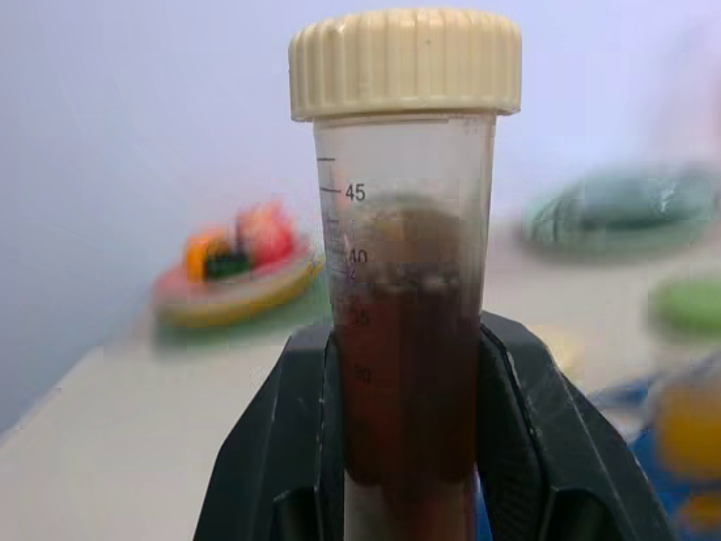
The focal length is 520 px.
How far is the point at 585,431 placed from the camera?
62mm

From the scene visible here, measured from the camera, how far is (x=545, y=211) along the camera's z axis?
598 millimetres

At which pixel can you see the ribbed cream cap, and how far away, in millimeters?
(404, 63), 64 millimeters

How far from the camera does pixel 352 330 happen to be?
0.254 ft

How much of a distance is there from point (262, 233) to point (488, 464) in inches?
21.68

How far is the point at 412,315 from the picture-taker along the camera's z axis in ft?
0.241

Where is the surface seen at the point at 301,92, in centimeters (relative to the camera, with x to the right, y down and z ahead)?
(-0.8, -2.4, 7.1)

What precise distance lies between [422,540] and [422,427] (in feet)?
0.072

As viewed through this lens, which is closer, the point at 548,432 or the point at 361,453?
the point at 548,432

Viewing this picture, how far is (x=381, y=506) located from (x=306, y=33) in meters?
0.072

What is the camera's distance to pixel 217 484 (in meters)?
0.060

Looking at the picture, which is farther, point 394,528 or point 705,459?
point 705,459

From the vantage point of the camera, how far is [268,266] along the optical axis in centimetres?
58.3

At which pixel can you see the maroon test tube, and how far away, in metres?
[404,350], 0.075 metres

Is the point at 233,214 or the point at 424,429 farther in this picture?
the point at 233,214

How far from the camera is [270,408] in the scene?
0.219 ft

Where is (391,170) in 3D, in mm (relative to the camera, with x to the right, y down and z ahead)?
(4, -13, 69)

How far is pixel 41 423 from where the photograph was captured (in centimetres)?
44.6
